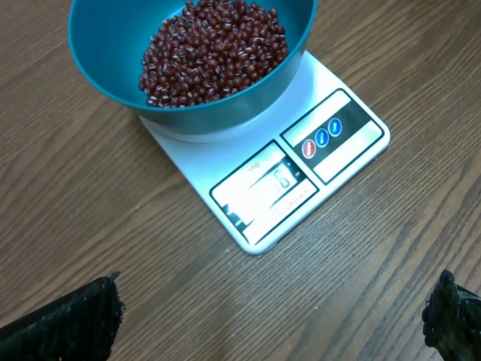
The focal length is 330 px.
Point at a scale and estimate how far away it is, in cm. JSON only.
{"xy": [264, 168], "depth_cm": 25.7}
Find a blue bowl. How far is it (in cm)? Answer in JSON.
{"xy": [112, 24], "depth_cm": 24.8}
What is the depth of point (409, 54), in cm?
30.6
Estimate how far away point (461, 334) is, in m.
0.08
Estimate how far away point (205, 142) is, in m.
0.27
